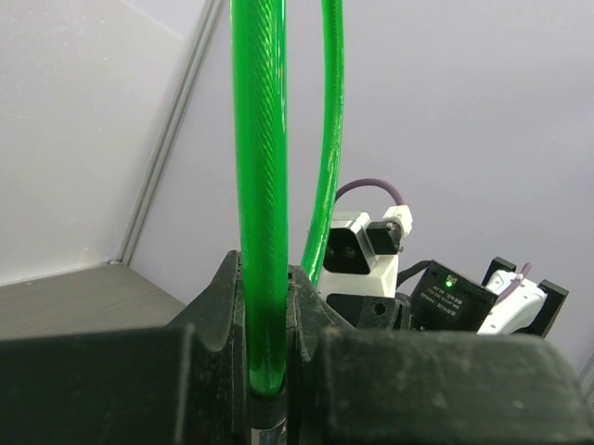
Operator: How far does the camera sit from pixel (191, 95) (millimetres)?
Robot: 981
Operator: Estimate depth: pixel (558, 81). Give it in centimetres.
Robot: 73.1
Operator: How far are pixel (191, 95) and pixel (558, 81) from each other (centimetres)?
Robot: 77.2
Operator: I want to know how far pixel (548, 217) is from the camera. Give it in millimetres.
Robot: 746
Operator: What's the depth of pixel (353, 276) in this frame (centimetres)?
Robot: 29.1
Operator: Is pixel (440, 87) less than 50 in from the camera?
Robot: yes
